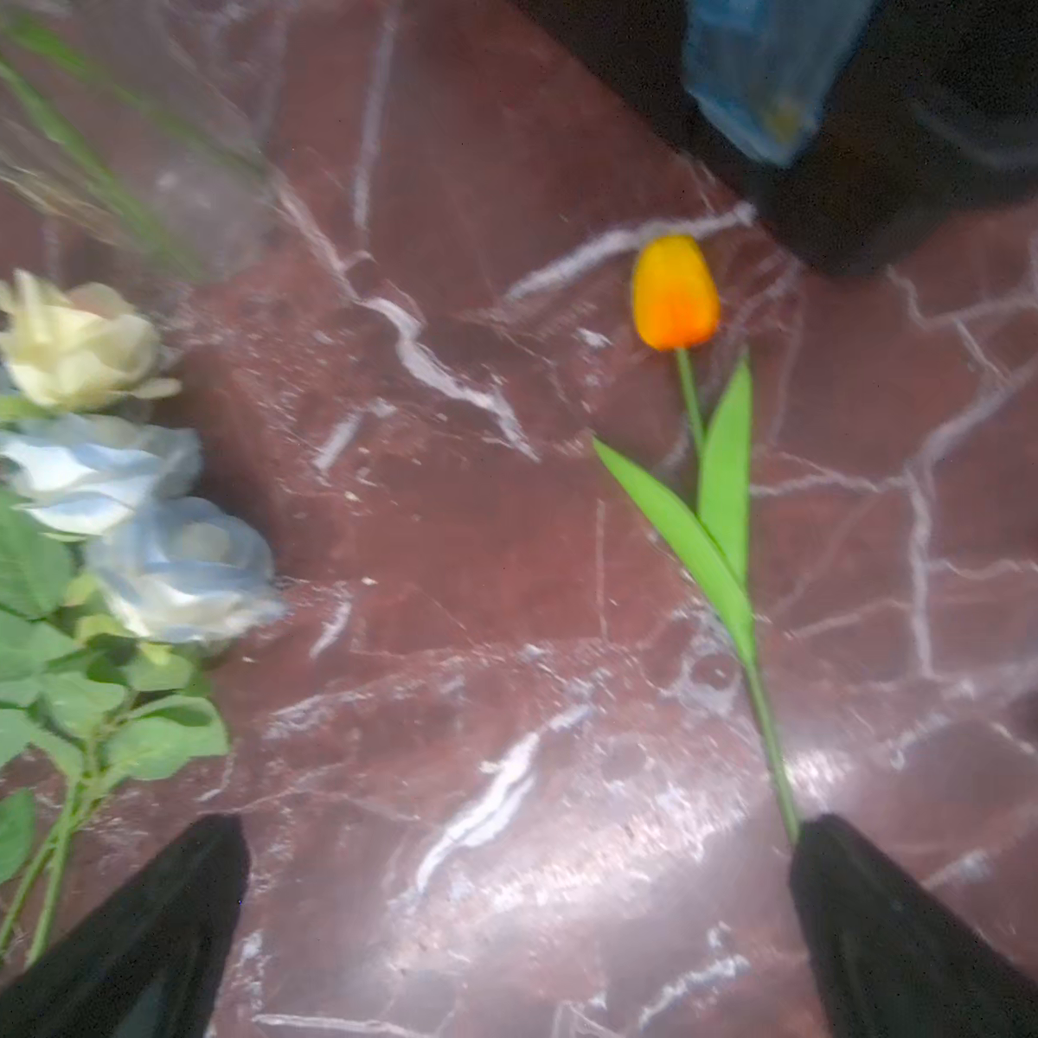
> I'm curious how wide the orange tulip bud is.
Roughly 3.4 cm
